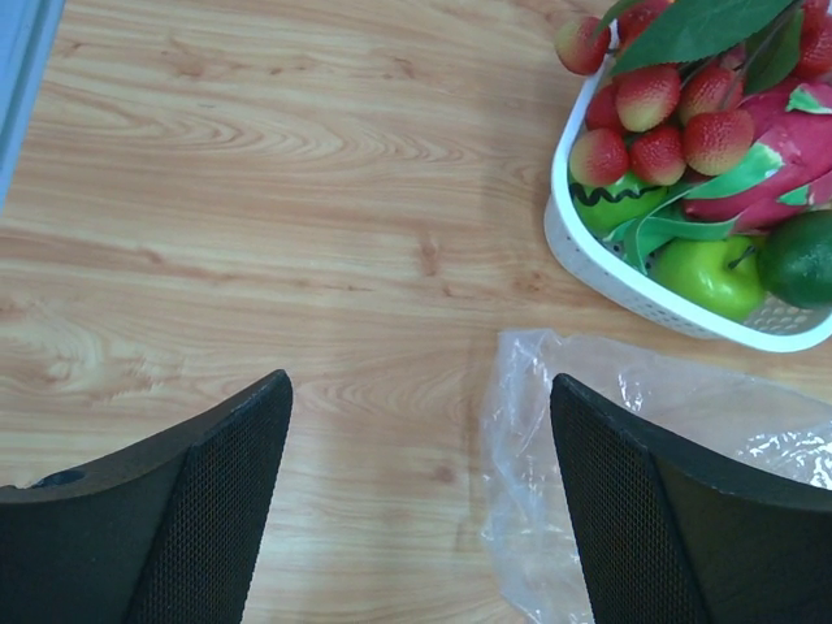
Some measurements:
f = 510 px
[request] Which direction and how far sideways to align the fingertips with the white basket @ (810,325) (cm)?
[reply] 27.7 right
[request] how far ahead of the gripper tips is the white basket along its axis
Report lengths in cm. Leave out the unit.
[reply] 14.9
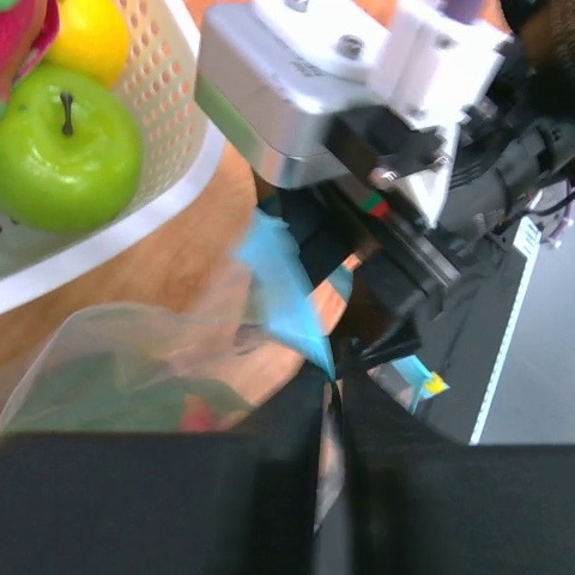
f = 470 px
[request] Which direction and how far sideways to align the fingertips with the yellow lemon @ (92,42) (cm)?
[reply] 12.3 left
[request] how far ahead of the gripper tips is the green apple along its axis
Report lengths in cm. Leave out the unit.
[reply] 10.2
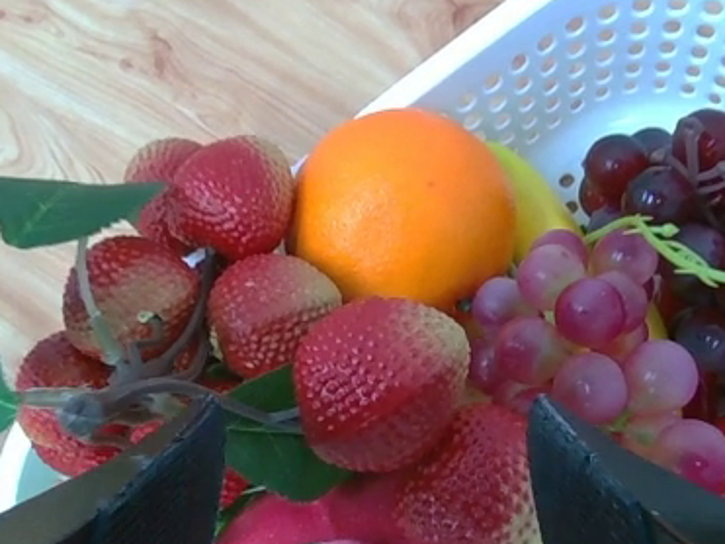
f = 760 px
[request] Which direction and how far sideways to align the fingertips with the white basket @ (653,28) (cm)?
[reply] 10.0 right
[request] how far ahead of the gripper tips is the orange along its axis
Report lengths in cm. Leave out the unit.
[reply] 8.1
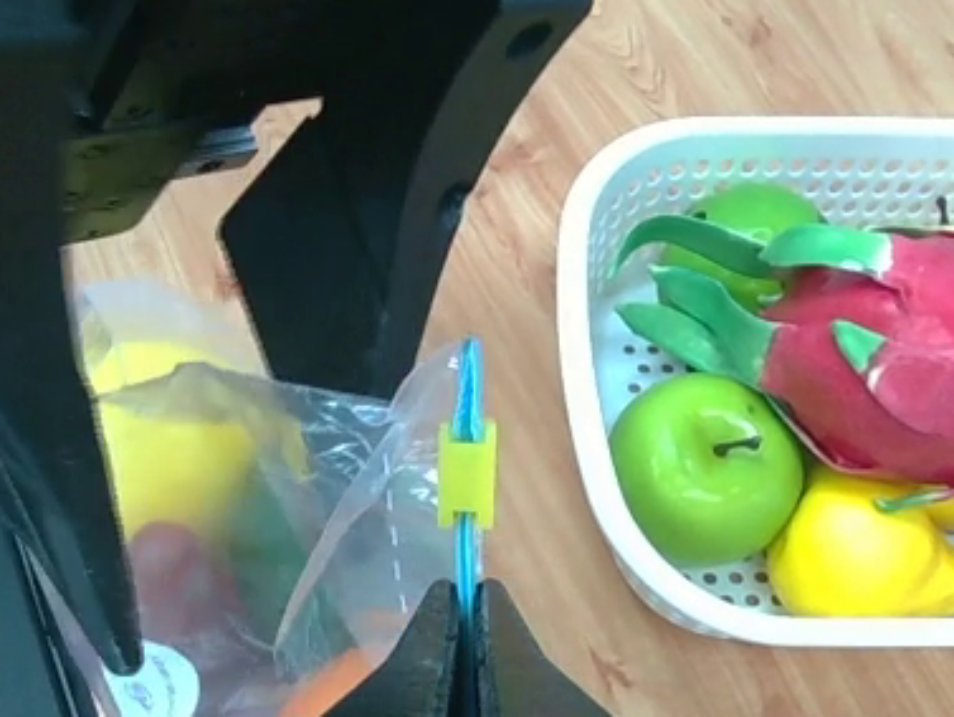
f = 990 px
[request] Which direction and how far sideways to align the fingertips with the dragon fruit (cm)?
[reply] 15.1 right
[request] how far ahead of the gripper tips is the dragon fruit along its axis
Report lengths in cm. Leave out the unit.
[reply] 16.3
